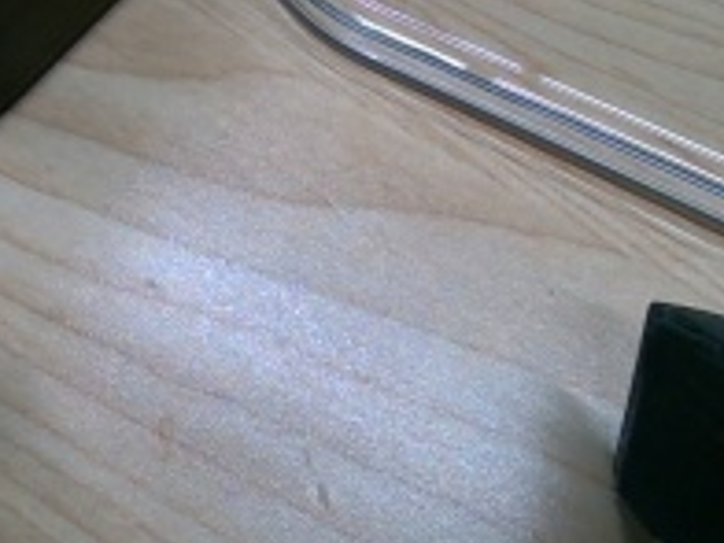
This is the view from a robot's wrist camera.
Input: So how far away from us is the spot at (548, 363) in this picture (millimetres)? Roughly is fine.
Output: approx. 111 millimetres
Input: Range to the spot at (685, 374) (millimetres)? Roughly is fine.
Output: approx. 87 millimetres
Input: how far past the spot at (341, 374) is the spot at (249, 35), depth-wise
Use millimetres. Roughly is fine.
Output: approx. 26 millimetres
